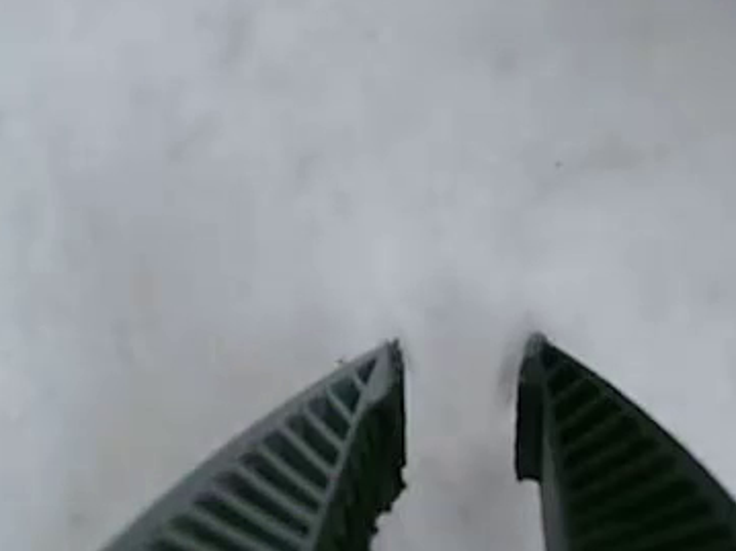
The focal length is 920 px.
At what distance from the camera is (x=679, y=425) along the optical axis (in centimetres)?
13.3

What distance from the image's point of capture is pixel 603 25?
0.468ft

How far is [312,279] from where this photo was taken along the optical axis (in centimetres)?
16.1

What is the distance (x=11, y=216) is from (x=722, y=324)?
138 millimetres

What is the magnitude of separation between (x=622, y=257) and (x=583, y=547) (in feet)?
0.197

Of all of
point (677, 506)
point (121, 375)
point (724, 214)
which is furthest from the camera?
point (121, 375)

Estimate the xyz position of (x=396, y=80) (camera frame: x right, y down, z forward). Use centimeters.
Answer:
(0.5, -3.3, 15.8)

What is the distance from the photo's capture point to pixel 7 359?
18.9 cm

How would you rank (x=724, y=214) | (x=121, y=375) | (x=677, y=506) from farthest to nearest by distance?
(x=121, y=375) > (x=724, y=214) > (x=677, y=506)

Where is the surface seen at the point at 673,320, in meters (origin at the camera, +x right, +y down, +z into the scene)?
(0.045, 0.007, 0.134)

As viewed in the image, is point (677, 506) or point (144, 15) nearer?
point (677, 506)

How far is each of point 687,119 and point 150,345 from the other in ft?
0.336

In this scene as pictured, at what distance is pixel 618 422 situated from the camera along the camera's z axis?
106mm

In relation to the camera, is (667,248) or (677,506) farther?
(667,248)

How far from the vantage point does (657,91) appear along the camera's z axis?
5.43 inches

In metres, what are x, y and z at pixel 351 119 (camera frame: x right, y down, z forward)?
(-0.003, -0.027, 0.161)

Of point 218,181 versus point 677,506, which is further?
point 218,181

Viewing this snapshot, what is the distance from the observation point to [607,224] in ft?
0.458

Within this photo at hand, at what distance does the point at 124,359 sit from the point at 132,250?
0.020m

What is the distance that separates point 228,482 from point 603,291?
6.3 cm

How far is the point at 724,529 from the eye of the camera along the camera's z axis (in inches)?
3.40

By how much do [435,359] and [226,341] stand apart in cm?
4.0

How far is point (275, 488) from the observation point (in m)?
0.108
